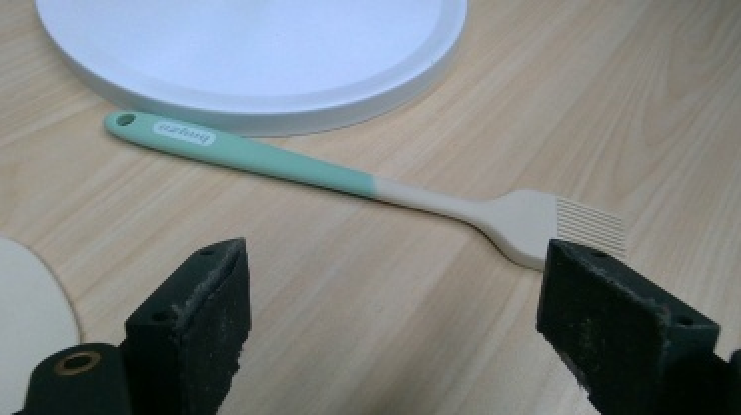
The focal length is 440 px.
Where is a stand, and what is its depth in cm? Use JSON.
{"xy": [264, 90], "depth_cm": 17.7}
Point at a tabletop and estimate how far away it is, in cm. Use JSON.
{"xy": [354, 330], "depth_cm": 13.9}
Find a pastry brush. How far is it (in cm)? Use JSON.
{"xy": [364, 184], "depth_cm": 16.1}
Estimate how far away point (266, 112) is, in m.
0.17
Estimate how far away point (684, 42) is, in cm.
24.0
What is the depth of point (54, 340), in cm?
12.8
